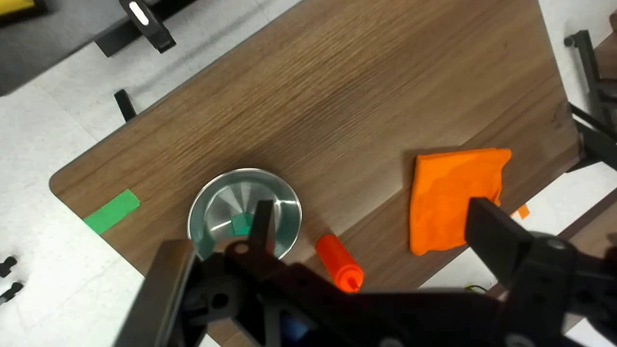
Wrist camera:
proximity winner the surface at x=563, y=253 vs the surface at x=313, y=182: surface at x=563, y=253
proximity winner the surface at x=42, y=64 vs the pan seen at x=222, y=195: surface at x=42, y=64
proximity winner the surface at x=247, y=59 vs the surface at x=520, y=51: surface at x=247, y=59
